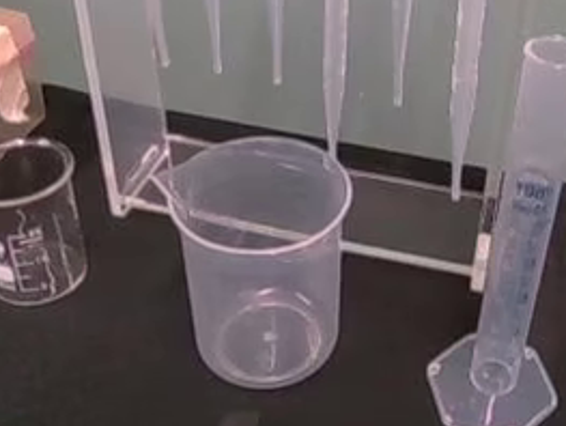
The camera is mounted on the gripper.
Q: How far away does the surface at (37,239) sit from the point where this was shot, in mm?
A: 304 mm
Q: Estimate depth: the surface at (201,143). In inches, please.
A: 15.1 in
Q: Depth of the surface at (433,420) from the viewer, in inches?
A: 10.9 in
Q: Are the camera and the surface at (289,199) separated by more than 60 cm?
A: no
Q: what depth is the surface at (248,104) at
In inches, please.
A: 28.8 in
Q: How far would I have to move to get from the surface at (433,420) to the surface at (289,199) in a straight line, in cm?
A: 8.6 cm
